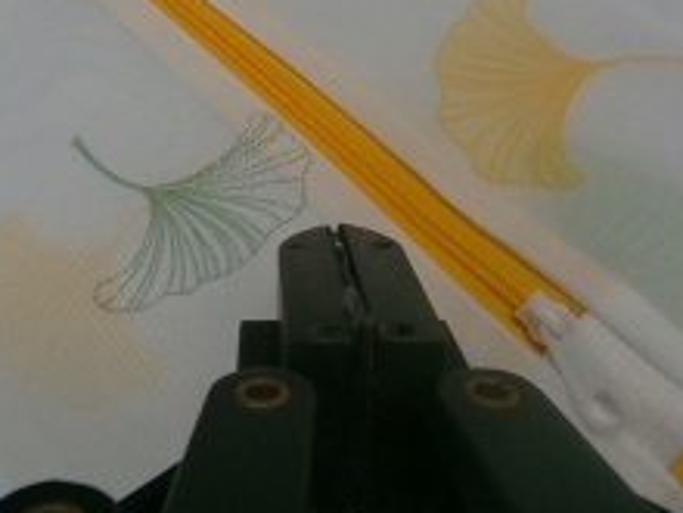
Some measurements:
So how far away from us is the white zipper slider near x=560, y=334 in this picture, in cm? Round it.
roughly 12 cm
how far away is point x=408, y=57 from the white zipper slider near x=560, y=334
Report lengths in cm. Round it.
roughly 7 cm
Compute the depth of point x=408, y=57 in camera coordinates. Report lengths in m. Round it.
roughly 0.15 m
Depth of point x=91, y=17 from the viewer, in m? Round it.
roughly 0.17 m
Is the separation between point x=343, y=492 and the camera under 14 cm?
yep
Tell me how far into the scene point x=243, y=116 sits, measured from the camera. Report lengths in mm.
roughly 152 mm
